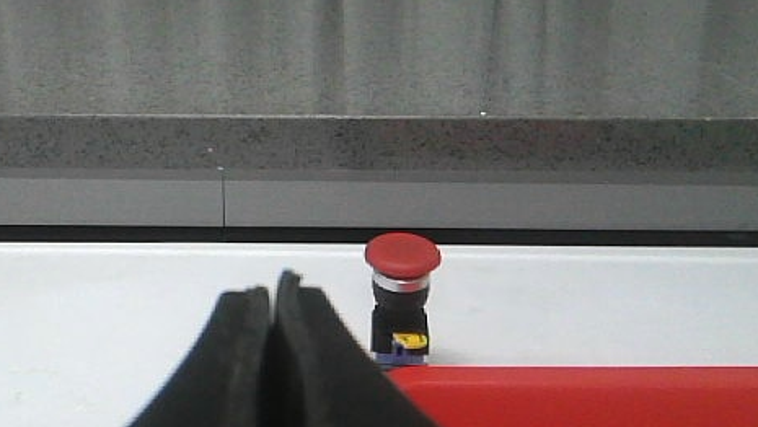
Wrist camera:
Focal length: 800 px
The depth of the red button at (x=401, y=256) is 39.8 centimeters.
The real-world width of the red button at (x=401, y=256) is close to 3.7 centimeters.
